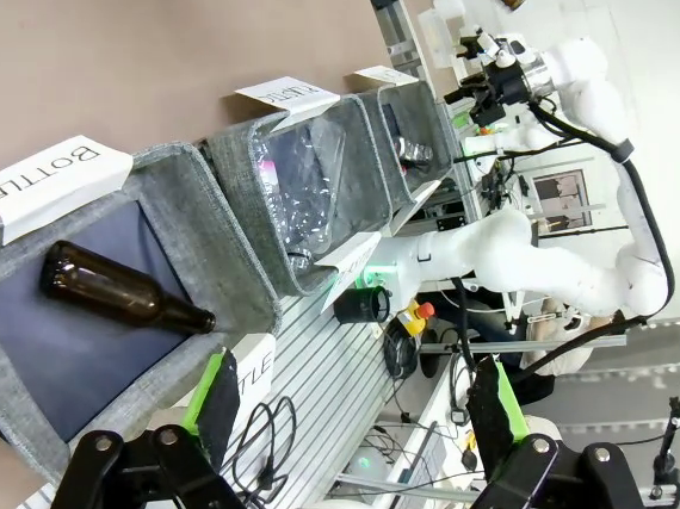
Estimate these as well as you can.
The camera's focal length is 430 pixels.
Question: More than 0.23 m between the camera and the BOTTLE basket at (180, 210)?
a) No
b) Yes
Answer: b)

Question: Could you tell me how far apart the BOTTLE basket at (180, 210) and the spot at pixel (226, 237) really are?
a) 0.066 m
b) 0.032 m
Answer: a)

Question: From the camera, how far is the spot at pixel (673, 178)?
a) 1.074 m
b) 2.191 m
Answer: b)

